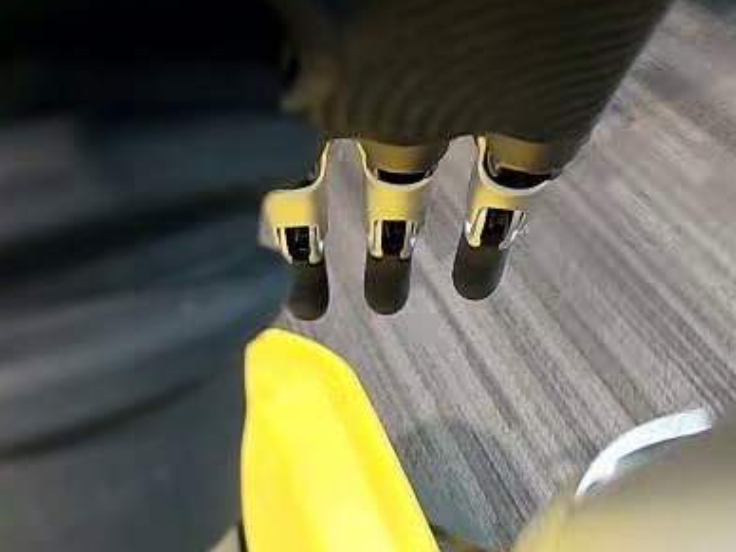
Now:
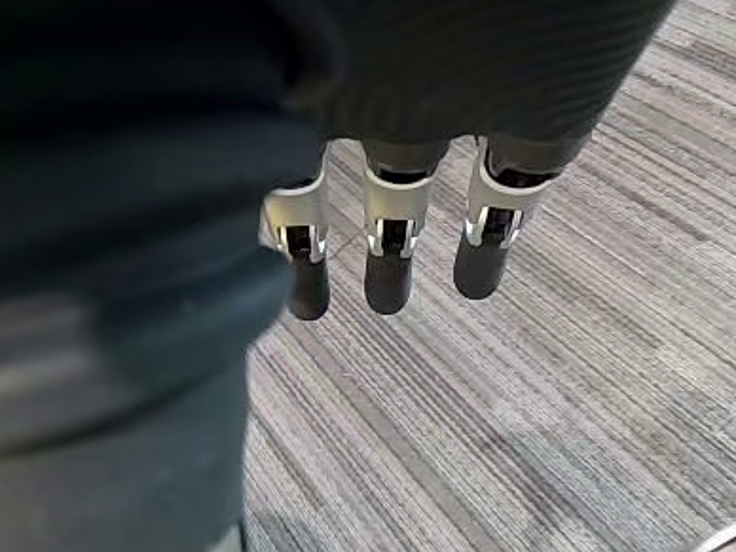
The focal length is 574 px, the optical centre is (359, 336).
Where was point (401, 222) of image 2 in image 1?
on the gripper
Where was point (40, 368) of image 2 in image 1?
on the gripper
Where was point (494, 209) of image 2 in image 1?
on the gripper
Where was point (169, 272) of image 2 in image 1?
on the gripper
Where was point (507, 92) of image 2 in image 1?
on the gripper
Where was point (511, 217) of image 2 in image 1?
on the gripper
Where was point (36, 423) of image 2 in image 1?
on the gripper
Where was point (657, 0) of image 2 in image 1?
on the gripper
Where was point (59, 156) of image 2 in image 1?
on the gripper
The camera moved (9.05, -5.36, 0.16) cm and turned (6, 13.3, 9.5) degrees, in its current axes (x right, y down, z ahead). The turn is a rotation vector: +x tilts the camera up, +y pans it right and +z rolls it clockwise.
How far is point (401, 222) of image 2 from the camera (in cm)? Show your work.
Match in image 1: it moves with the camera, so can't triangulate
Depth by eye ~ 15.6 cm
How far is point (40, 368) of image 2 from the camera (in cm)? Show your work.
Match in image 1: it moves with the camera, so can't triangulate
Depth by eye ~ 4.9 cm
